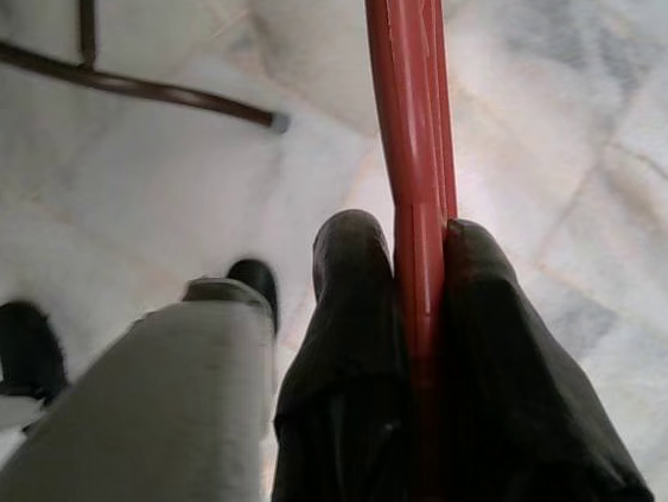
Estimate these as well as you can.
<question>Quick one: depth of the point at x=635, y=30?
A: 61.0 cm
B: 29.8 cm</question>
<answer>A</answer>
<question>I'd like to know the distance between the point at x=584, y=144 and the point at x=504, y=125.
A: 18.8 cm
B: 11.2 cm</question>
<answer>B</answer>
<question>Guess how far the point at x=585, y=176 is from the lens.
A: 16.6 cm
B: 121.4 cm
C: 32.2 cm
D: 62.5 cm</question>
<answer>D</answer>
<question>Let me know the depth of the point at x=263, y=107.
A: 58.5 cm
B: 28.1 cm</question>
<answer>A</answer>
